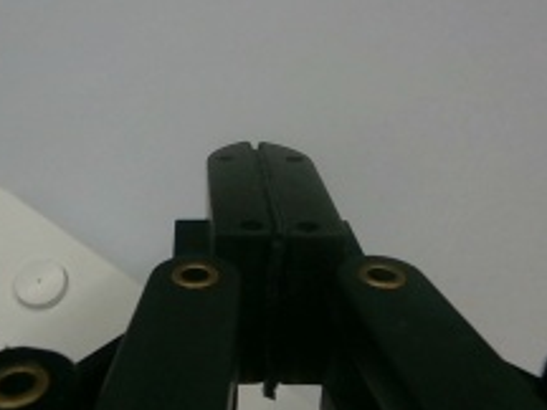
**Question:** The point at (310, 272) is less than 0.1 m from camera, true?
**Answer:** Yes.

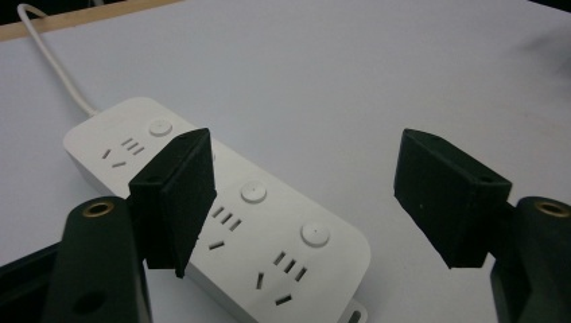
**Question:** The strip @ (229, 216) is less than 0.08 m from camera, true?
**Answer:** No.

